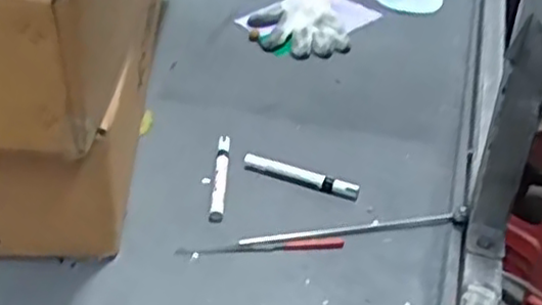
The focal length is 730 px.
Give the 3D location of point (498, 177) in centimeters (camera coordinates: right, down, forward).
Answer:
(24.4, 2.7, 77.7)

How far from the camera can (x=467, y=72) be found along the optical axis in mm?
1022

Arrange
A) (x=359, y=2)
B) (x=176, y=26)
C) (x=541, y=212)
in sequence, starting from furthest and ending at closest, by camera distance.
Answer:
(x=541, y=212) > (x=359, y=2) > (x=176, y=26)

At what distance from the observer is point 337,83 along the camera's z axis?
101.1cm

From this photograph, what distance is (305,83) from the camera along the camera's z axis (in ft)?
3.37

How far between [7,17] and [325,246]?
16.07 inches

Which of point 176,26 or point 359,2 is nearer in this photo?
point 176,26

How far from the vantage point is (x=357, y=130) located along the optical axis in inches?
38.35

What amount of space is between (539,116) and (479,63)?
1.190 feet

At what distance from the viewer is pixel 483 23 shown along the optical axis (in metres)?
1.22

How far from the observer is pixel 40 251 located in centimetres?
73.2

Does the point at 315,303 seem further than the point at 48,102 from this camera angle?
Yes

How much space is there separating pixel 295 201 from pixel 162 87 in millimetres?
302

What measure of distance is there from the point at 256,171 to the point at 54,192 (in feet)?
0.85

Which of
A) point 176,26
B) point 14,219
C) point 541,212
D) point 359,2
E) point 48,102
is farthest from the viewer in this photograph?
point 541,212

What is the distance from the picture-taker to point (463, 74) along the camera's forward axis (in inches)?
40.08

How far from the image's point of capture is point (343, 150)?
2.955ft

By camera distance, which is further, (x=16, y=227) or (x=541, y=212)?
(x=541, y=212)

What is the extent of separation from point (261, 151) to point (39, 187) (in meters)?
0.28

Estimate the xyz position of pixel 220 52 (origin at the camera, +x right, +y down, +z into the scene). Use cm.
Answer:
(-7.5, -14.8, 107.2)

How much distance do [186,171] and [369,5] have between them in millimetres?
573

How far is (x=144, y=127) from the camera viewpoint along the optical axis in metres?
0.93

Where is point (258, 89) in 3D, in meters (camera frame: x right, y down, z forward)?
(-0.018, -0.087, 1.002)
